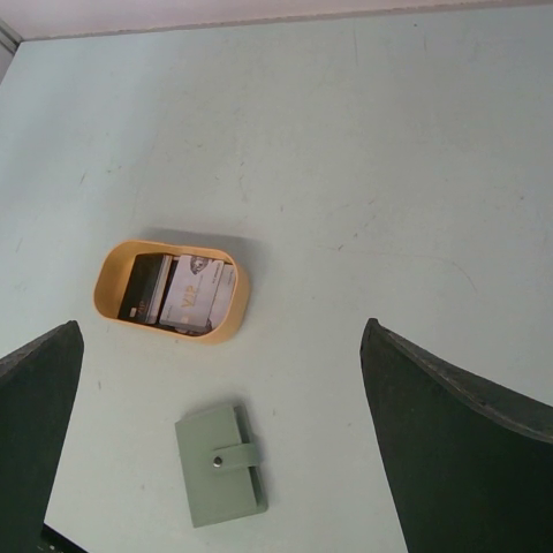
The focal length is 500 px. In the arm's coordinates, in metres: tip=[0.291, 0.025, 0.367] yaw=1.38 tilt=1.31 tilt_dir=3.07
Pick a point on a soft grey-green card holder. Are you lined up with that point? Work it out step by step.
Soft grey-green card holder: pixel (219, 452)
Spot straight below the gripper: (388, 433)
Error right in the picture ~ -0.161 m
Error up in the picture ~ -0.013 m
Picture right, in the arm's axes = (cos(yaw), sin(yaw)) = (cos(1.38), sin(1.38)) = (0.190, 0.982)
Picture up, in the arm's axes = (-sin(yaw), cos(yaw)) = (-0.982, 0.190)
Move = error right * picture right + error up * picture up = -0.161 * (0.190, 0.982) + (-0.013) * (-0.982, 0.190) = (-0.018, -0.161) m
Target = tip + move = (0.291, 0.025) + (-0.018, -0.161) = (0.273, -0.136) m
Length of the move = sqrt((-0.018)**2 + (-0.161)**2) = 0.162 m
Lined up (within 0.02 m)? 0.162 >= 0.02, so no
